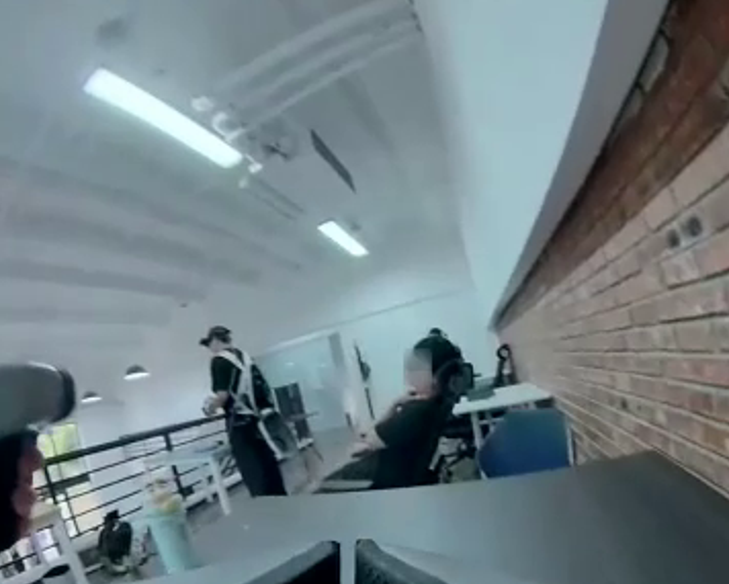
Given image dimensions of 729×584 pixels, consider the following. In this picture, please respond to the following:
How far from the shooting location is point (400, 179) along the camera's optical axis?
3.893m

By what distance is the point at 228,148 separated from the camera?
7.553 ft

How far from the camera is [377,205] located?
14.602ft

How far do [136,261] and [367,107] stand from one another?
13.242 ft

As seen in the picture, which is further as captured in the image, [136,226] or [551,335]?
[136,226]

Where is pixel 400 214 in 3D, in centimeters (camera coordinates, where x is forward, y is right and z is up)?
(476.4, 52.5, 115.6)

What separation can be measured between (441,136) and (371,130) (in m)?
0.715

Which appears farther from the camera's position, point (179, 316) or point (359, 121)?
point (179, 316)

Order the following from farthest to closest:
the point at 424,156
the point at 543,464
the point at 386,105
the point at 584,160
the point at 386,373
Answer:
1. the point at 386,373
2. the point at 424,156
3. the point at 386,105
4. the point at 543,464
5. the point at 584,160

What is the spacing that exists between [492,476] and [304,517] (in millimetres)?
878

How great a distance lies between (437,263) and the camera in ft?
17.765

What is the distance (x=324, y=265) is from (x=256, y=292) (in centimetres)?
149.5

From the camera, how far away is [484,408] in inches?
70.87

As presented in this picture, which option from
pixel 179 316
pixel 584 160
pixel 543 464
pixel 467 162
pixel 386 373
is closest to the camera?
pixel 584 160

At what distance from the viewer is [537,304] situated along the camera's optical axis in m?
1.744

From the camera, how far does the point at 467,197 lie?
267.9 centimetres

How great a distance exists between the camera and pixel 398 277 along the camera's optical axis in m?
5.560

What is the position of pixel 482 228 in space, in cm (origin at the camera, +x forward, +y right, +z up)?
(233.4, 86.2, 49.3)

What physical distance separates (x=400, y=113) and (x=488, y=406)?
257.5 centimetres

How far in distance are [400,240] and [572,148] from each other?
5.054 metres

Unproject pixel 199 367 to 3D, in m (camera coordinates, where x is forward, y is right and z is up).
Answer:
(5.775, -3.389, -1.405)

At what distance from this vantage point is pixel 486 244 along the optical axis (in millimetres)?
2358
